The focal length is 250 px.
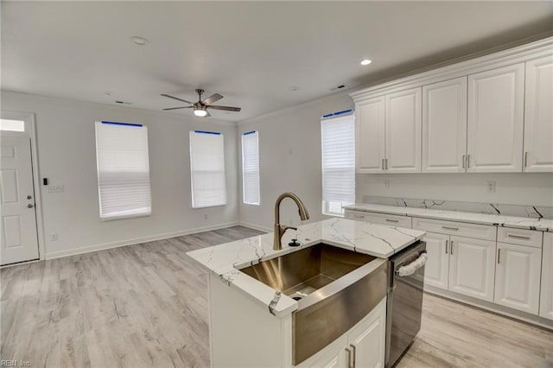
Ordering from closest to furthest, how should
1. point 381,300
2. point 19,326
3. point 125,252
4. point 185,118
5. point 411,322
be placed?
point 381,300 → point 411,322 → point 19,326 → point 125,252 → point 185,118

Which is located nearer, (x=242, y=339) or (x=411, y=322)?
(x=242, y=339)

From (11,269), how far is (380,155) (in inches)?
225

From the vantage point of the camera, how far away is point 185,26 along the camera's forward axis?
2.19 metres

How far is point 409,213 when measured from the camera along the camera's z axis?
2900 millimetres

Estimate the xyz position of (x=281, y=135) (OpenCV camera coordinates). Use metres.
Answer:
(0.10, -1.05, 5.34)

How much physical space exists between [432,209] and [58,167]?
19.2ft

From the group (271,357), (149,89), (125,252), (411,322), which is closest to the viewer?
(271,357)

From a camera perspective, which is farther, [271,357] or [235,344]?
[235,344]

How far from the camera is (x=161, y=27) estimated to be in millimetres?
2189

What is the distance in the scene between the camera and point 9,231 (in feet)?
12.8

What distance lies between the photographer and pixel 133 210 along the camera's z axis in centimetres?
498

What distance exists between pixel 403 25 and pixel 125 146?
493 cm

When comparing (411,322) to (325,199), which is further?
(325,199)

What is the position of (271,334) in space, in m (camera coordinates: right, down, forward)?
(-0.02, 0.61, 0.99)

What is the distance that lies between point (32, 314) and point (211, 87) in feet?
11.2

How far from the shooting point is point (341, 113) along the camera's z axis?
13.8 feet

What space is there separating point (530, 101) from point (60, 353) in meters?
4.66

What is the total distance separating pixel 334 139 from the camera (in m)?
4.36

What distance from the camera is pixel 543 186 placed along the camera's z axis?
249cm

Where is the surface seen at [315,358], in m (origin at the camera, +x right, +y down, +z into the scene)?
(0.17, 0.75, 1.07)

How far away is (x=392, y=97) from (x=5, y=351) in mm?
4645

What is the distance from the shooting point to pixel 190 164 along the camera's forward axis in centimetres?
574
